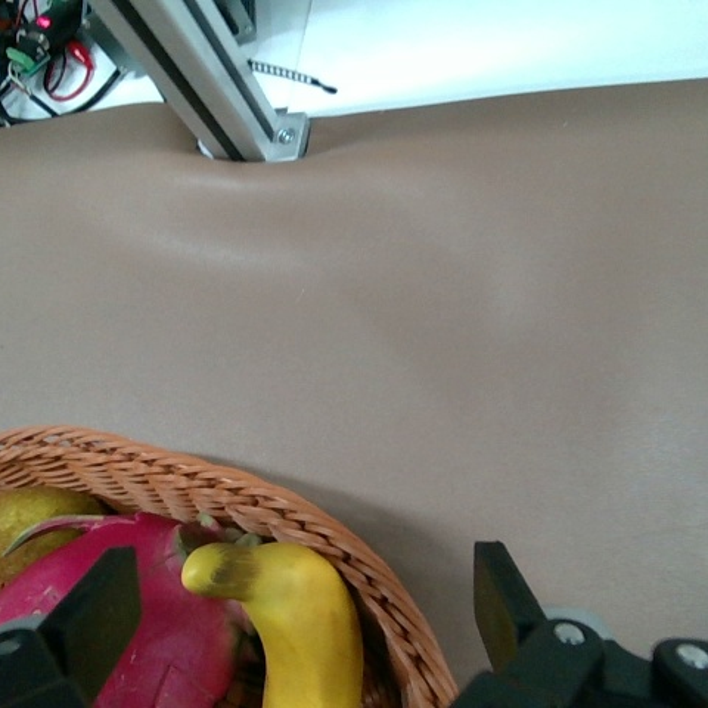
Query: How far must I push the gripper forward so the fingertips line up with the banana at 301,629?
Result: Estimated 0.056 m.
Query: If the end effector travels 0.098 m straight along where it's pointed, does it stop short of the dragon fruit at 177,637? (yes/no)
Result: No
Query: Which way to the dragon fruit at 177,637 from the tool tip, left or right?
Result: For the dragon fruit at 177,637, it's left.
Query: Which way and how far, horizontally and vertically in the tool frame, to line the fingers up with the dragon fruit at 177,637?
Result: The gripper should go 0.056 m left and 0.060 m down.
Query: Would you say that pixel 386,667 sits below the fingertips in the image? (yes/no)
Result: Yes.
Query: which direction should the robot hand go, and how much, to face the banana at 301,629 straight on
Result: Correction is 0.006 m left and 0.055 m down.
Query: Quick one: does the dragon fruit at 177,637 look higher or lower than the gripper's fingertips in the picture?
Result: The dragon fruit at 177,637 is lower in the picture.
